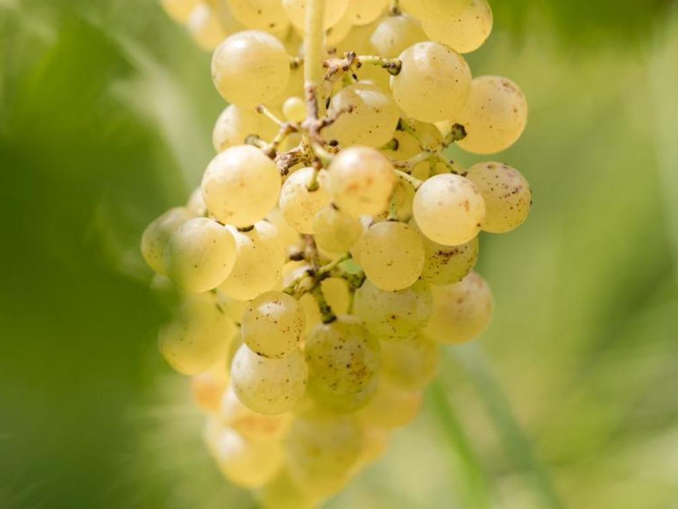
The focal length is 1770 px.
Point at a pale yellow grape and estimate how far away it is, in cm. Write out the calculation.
Location: (341, 364)
Endpoints: (340, 319), (344, 410)
Size in pixels = √((344 − 340)² + (410 − 319)²) = 91 px
Actual size ≈ 1.7 cm
Distance = focal length × actual size / size in pixels = 1770 × 1.7 / 91 = 33.1 cm
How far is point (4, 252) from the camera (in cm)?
18.6
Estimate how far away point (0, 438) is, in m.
0.192
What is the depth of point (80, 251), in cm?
18.8
